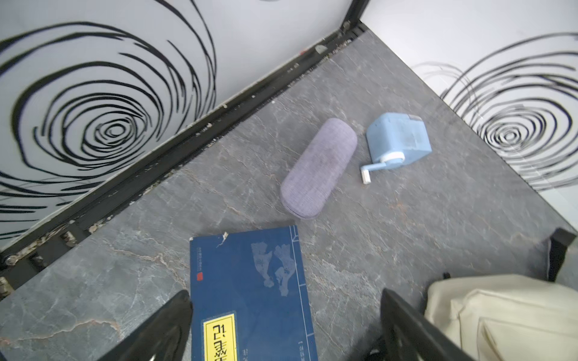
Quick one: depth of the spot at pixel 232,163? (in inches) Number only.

11.0

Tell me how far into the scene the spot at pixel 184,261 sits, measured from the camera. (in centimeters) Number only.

23.0

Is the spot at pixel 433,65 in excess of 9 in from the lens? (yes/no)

Yes

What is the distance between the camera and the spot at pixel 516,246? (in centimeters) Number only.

37.0

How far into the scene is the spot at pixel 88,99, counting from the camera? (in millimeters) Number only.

193

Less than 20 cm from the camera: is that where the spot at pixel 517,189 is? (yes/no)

No

